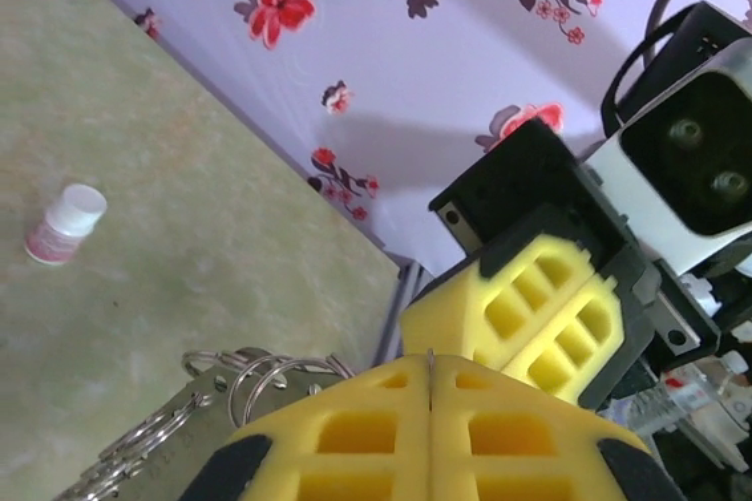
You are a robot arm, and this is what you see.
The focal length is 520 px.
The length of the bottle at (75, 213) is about 5.7 cm.
